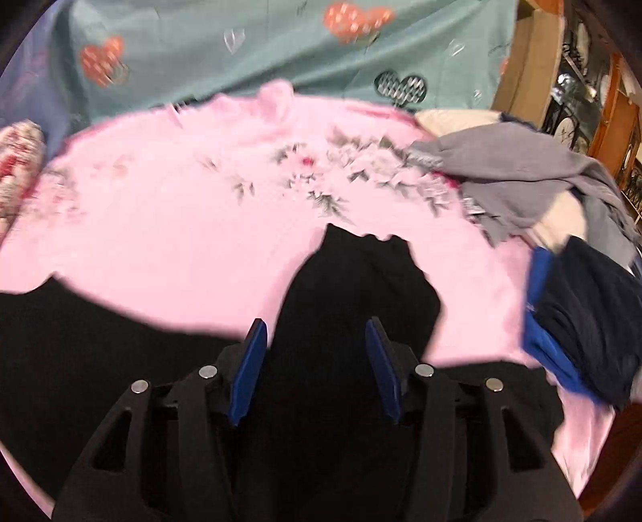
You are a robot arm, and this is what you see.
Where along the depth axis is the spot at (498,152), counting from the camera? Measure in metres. About 0.329 metres.
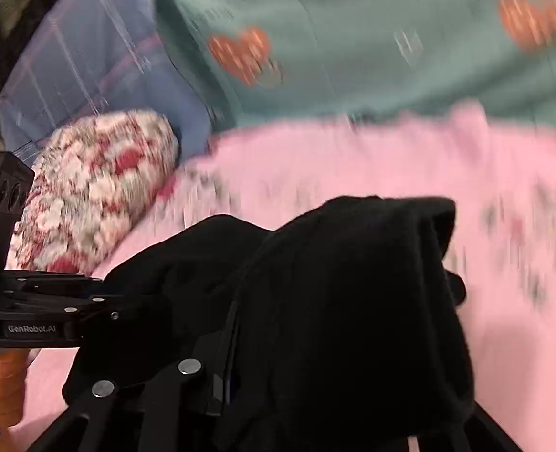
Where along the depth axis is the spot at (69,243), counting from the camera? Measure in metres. About 0.449 metres.
